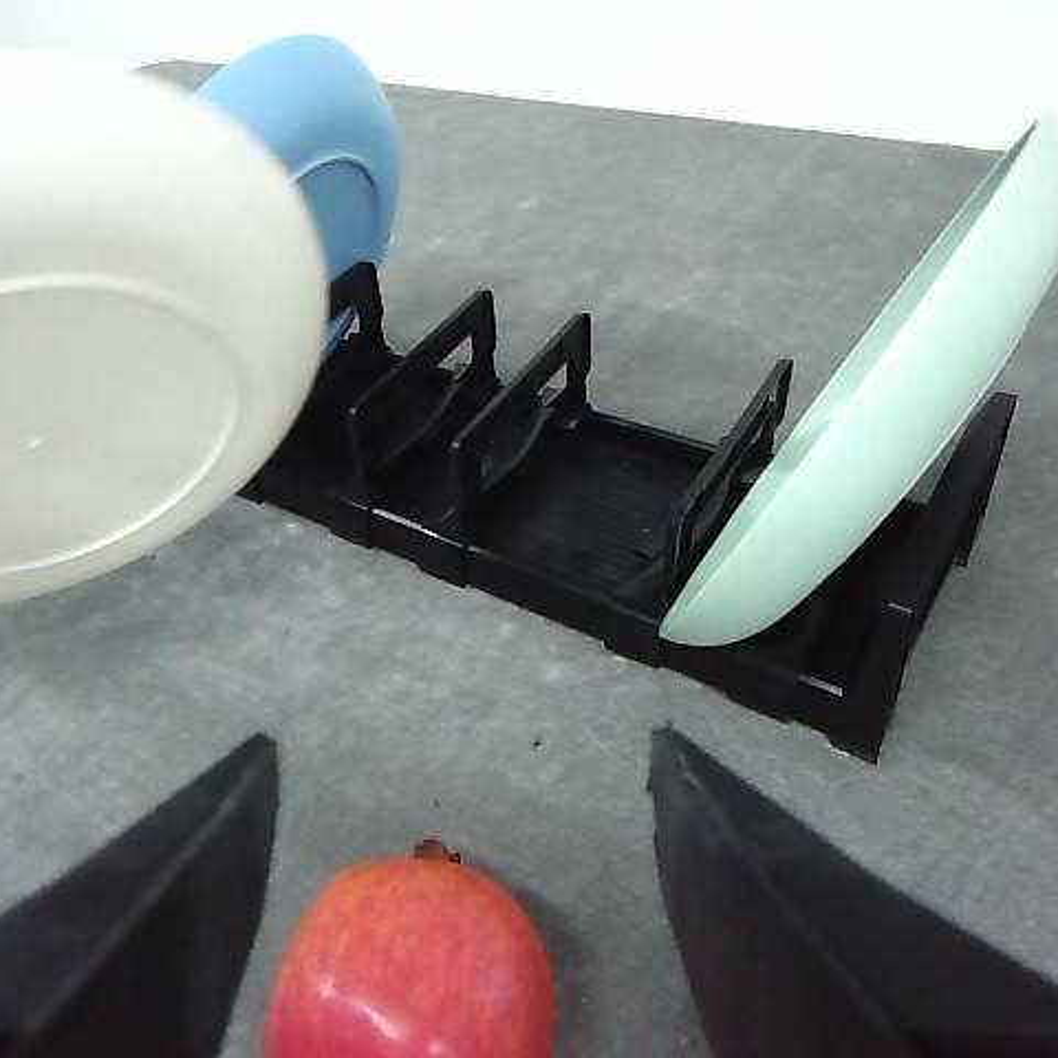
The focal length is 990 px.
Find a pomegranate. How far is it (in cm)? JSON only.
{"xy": [408, 959], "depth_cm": 24.7}
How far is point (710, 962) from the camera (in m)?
0.101
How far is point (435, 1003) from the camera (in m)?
0.241
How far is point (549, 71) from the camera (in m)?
0.781
